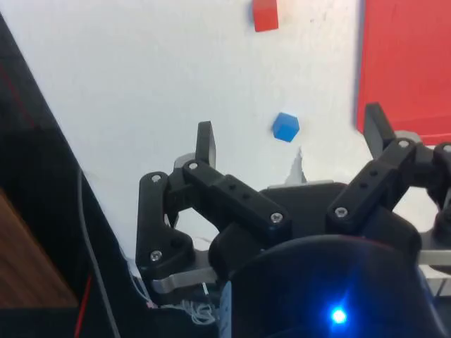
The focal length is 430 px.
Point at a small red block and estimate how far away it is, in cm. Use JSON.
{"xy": [265, 17], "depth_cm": 51.3}
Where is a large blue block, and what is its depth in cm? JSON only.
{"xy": [285, 127], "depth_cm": 63.5}
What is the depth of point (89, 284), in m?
1.248
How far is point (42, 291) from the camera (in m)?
1.114
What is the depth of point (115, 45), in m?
0.575
